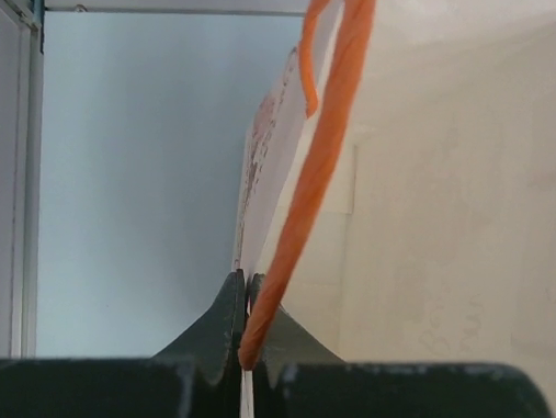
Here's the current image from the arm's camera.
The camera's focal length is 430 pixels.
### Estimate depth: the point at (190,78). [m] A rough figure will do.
Looks like 0.42 meters.

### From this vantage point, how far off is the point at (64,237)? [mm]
Roughly 394 millimeters.

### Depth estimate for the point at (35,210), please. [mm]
It's 395 millimeters away.

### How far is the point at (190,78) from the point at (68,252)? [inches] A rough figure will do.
Approximately 8 inches.

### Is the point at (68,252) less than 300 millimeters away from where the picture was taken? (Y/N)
N.

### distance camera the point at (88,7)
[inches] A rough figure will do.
16 inches, roughly.

